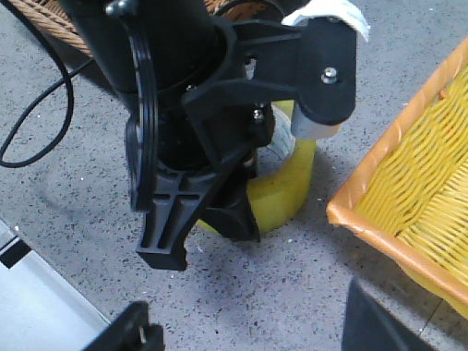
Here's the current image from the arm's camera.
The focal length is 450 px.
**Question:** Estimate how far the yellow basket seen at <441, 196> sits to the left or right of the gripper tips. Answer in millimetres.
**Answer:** Right by 142 millimetres.

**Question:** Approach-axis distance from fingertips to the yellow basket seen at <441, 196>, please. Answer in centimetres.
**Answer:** 21.7 centimetres.

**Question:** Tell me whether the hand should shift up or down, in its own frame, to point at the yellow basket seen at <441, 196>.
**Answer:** Down.

